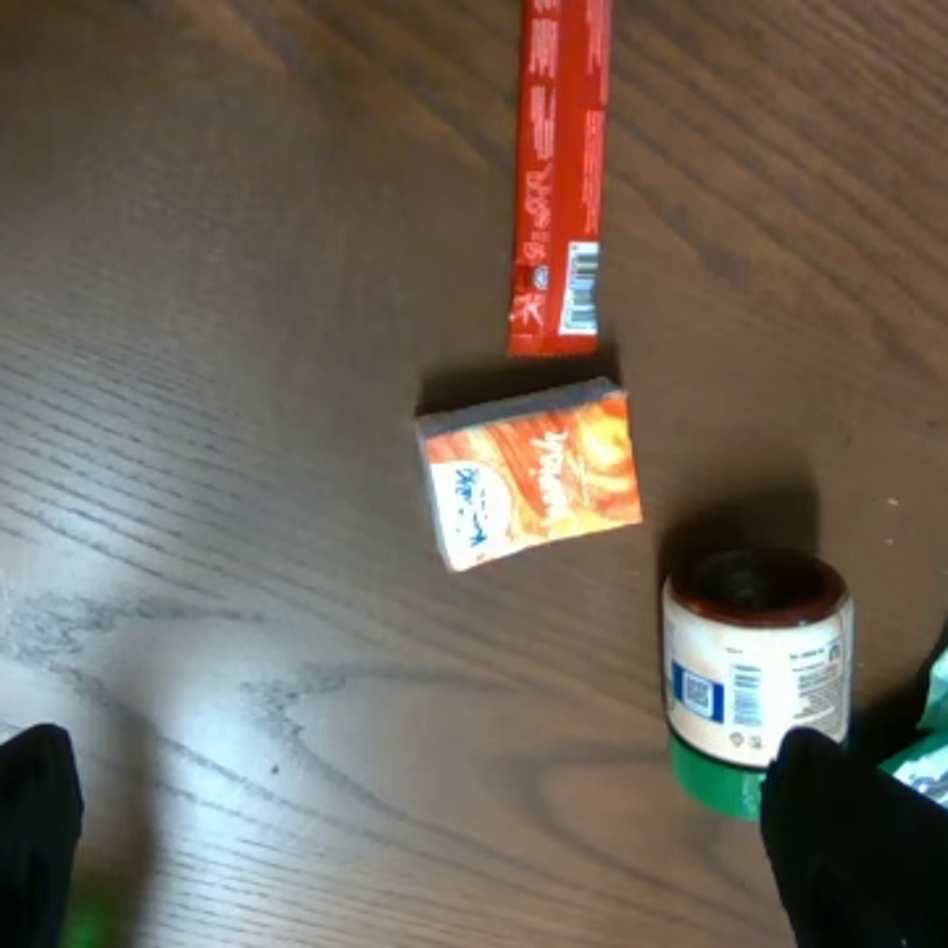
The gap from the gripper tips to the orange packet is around 8.1 inches.
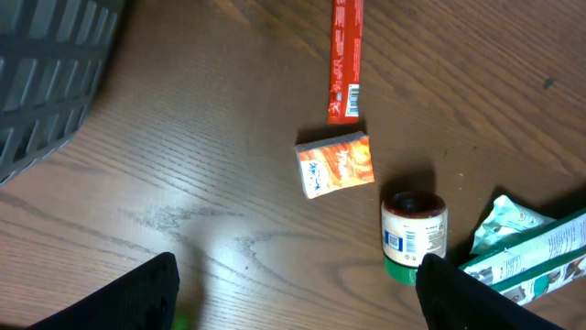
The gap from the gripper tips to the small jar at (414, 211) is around 9.5 inches.
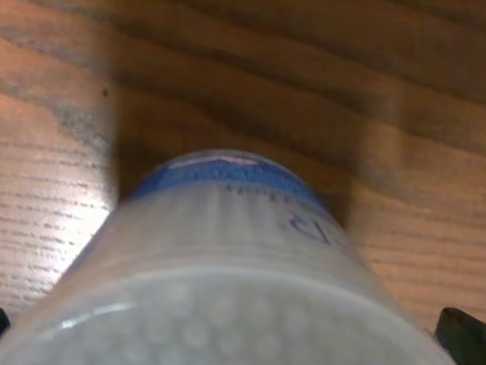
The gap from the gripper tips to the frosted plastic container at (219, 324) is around 1.7 inches.
